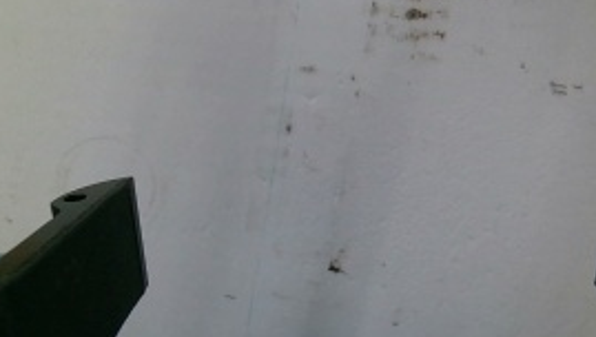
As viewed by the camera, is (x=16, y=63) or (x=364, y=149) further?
(x=16, y=63)

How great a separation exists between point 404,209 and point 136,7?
0.18 meters

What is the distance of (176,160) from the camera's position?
0.26 meters

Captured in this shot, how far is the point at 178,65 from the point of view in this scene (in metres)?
0.26

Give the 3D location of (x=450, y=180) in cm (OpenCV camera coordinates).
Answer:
(7.8, 0.6, 24.1)

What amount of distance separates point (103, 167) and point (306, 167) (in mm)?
110

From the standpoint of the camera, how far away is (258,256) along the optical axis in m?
0.25

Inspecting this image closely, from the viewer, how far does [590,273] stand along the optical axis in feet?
0.76

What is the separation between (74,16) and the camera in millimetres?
266

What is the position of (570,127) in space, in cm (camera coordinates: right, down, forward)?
(13.7, -2.1, 23.3)

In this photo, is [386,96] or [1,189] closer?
[386,96]

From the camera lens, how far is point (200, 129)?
0.845 ft

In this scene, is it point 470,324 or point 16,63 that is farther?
point 16,63

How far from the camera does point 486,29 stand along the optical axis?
239 mm

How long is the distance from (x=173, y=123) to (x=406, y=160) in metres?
0.12

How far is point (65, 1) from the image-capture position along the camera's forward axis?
10.50 inches

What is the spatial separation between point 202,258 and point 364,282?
0.09 metres

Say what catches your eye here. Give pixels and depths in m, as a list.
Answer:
- stained mat [357, 140]: 0.247 m
